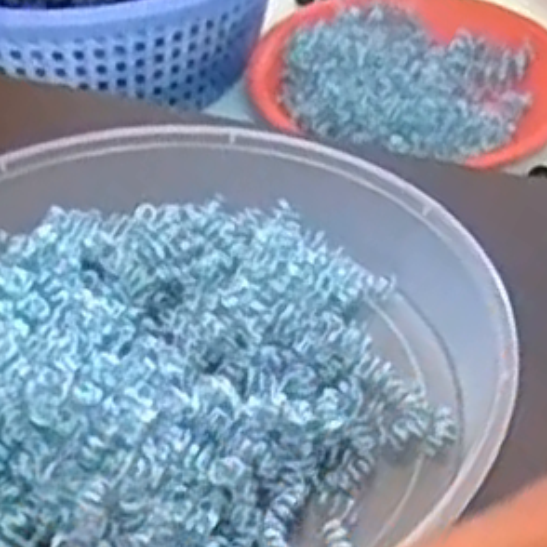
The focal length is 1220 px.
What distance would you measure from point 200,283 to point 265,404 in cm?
7.0

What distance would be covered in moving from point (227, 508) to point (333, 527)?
0.033 metres

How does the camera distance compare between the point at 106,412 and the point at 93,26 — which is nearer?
the point at 106,412

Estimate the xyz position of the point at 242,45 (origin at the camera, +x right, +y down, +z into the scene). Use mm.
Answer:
(-18, -136, 727)

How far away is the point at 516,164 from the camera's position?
0.692m

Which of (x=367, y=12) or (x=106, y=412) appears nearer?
(x=106, y=412)

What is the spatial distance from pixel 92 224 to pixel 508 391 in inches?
7.29

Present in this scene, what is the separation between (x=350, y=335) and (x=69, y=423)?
10.9 cm

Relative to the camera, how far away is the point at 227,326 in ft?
1.408

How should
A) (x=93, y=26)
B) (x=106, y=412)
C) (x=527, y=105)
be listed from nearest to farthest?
(x=106, y=412) < (x=93, y=26) < (x=527, y=105)

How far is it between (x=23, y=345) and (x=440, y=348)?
0.143 meters

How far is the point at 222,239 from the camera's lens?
0.480 meters

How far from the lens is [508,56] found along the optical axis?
2.505ft

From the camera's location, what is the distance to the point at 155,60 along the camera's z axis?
2.231 ft

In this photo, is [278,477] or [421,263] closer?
[278,477]

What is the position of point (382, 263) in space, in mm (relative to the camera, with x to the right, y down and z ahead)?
(42, -4, 472)

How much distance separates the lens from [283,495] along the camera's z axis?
386 millimetres

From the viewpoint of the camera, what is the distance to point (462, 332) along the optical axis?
1.405 ft

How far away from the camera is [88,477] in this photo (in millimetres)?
371

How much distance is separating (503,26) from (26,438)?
50.3 cm

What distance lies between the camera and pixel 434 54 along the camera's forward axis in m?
0.765

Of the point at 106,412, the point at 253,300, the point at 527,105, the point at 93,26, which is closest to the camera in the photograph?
the point at 106,412

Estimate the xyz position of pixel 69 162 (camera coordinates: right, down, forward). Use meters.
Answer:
(-0.080, -0.044, 0.490)
